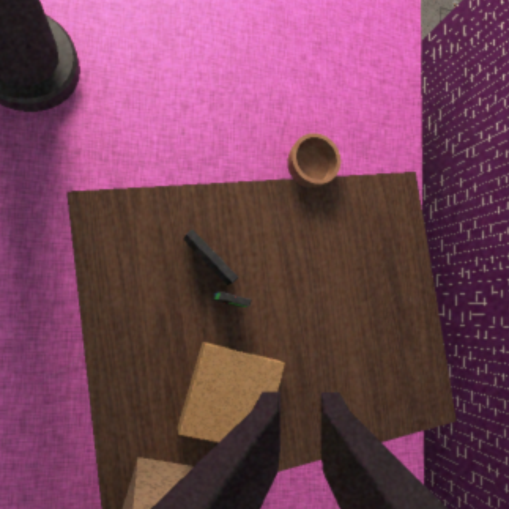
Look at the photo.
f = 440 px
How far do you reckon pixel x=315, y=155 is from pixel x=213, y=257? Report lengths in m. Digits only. 0.167
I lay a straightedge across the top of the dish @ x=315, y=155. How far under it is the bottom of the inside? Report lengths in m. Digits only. 0.021
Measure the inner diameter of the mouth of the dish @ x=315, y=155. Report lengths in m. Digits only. 0.045
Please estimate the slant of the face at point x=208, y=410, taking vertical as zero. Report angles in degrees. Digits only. 90
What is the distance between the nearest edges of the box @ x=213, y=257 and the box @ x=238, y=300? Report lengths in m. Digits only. 0.011
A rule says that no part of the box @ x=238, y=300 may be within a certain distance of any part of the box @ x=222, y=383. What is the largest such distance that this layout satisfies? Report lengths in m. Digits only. 0.041
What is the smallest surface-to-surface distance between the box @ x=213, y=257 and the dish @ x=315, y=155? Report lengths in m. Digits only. 0.120
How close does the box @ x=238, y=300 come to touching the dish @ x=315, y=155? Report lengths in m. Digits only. 0.137
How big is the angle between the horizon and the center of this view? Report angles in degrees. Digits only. 76
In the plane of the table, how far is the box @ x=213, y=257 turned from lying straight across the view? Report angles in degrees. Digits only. 46
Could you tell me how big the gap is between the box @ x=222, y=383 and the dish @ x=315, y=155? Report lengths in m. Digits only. 0.182
